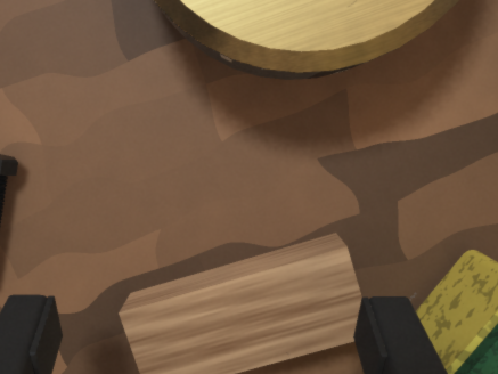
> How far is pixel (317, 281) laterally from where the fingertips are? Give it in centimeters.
Just about 2.8 cm to the right.
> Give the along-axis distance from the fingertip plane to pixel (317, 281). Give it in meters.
About 0.015 m.
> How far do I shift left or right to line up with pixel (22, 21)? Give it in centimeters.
5.2 cm to the left to line up with pixel (22, 21).
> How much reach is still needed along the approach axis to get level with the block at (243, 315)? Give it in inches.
0.5 in in the pointing direction.
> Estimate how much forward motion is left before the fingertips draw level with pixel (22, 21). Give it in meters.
About 0.064 m, forward only.
